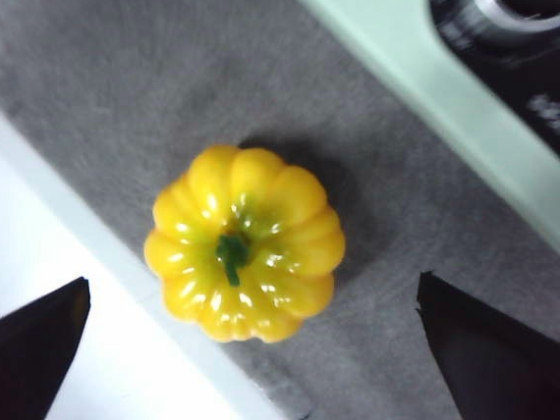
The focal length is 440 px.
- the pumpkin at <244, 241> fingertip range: 4.6 centimeters.
